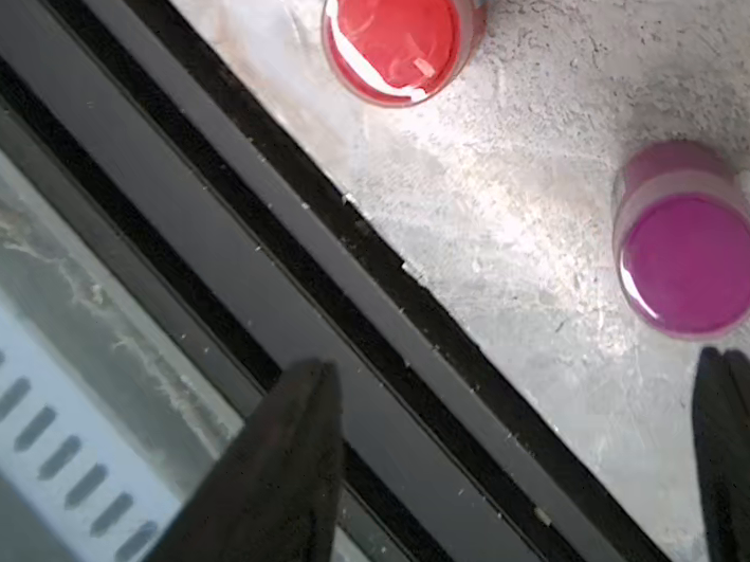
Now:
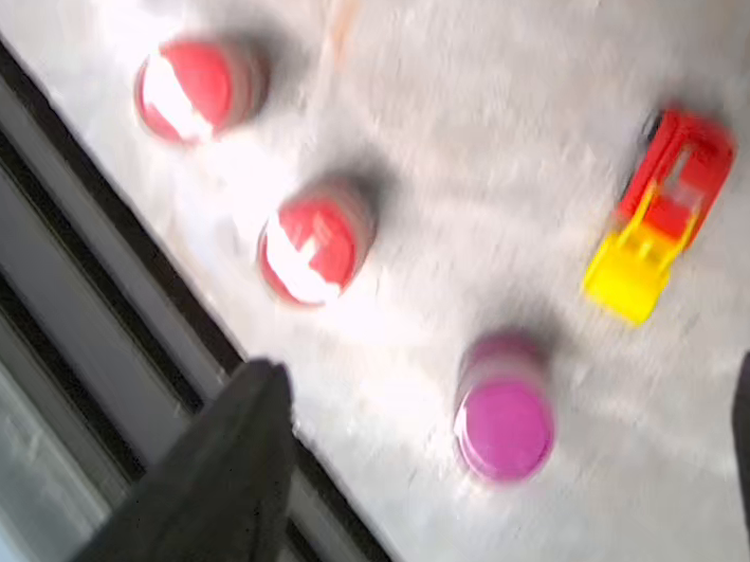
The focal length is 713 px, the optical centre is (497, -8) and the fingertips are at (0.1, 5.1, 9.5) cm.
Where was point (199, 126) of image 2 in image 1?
out of view
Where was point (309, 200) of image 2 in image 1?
out of view
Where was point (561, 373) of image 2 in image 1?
out of view
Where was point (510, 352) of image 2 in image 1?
[687, 164]
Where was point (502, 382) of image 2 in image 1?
[679, 201]
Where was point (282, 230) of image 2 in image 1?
[361, 18]
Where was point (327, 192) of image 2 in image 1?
out of view
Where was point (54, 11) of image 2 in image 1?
out of view
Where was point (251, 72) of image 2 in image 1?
out of view
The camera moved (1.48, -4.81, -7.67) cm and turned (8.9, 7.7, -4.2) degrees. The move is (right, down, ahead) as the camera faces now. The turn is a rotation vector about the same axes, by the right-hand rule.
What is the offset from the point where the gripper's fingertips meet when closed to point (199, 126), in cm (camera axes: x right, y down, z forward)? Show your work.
In image 1: out of view, so can't triangulate
Depth ≈ 23.0 cm
Right of the camera ≈ -9.7 cm
Down from the camera ≈ 4.0 cm
From the fingertips = (right, down, depth) - fingertips = (-9.7, 4.0, 23.0) - (0.1, 5.1, 9.5) = (-9.8, -1.1, 13.5) cm
Between the fingers? no
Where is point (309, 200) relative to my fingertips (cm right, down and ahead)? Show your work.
In image 1: out of view, so can't triangulate
Depth ≈ 23.5 cm
Right of the camera ≈ -6.2 cm
Down from the camera ≈ 6.4 cm
From the fingertips = (right, down, depth) - fingertips = (-6.2, 6.4, 23.5) - (0.1, 5.1, 9.5) = (-6.3, 1.3, 14.0) cm
Between the fingers? no
